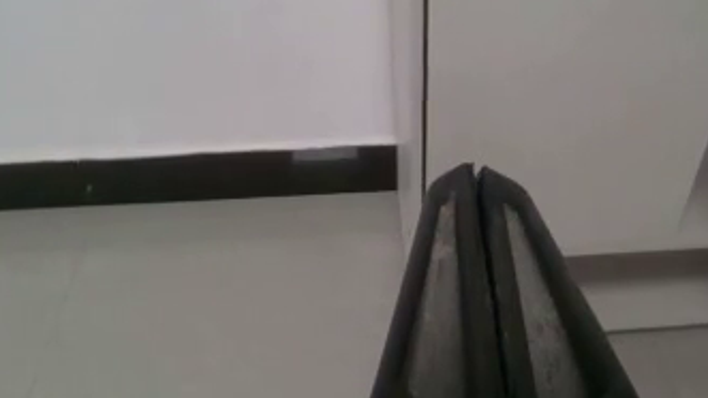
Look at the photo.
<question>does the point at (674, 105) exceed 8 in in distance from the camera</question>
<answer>Yes</answer>
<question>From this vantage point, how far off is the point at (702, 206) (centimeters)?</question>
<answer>About 59.9 cm from the camera.</answer>
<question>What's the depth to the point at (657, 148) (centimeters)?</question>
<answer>That's 50.8 cm.</answer>
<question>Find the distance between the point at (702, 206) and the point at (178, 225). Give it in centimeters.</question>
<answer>I get 53.6 cm.</answer>
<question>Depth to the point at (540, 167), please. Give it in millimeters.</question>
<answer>Somewhere near 514 mm.</answer>
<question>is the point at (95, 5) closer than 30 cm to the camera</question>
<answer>No</answer>
